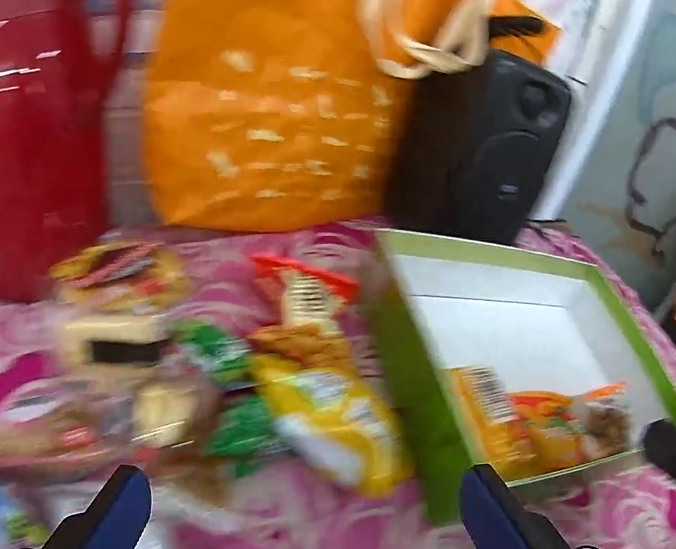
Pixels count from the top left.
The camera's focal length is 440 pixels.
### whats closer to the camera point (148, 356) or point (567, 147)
Point (148, 356) is in front.

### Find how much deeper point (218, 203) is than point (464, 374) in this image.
I'd say 6.0 cm.

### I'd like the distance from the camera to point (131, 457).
Close to 17.9 cm.

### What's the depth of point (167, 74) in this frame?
Close to 26.2 cm.

